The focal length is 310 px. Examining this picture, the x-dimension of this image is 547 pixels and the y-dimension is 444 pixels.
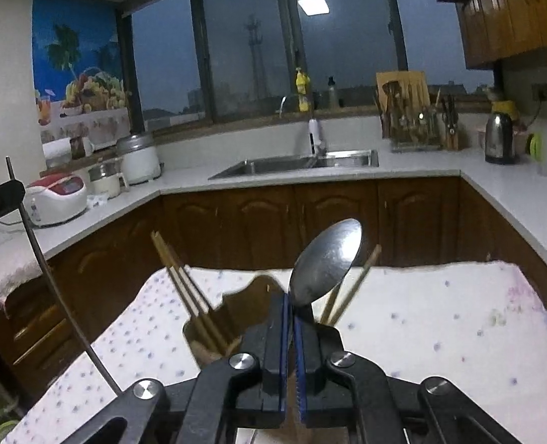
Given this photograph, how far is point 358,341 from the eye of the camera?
16.76 inches

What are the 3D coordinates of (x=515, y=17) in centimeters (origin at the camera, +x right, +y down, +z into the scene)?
(89.8, -76.9, 69.2)

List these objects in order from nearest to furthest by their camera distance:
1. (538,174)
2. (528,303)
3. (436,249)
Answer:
1. (528,303)
2. (538,174)
3. (436,249)

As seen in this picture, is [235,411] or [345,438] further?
[345,438]

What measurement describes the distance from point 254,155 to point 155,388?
1893 mm

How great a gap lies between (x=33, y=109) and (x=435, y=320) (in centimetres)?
195.1

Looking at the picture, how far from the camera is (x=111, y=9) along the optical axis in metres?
1.801

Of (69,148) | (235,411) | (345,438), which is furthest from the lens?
(69,148)

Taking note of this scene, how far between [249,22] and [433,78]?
1.253 metres

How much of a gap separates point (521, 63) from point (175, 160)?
221.2cm

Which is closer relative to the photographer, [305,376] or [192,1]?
[305,376]

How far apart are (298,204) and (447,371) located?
42.04 inches

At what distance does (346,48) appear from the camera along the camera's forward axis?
1.681 m

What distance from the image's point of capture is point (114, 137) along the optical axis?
2.039m

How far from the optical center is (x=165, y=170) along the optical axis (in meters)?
2.122

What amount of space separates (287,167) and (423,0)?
140.0cm

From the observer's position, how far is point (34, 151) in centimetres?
128.6

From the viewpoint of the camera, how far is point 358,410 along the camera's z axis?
0.198 feet

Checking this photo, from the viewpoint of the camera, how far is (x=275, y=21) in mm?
1729

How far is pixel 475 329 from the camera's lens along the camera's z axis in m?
0.379

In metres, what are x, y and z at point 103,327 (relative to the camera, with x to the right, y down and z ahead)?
(-0.732, 0.453, 1.133)

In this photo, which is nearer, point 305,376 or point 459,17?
point 305,376

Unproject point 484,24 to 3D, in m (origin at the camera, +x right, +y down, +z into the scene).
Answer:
(0.994, -0.943, 0.991)
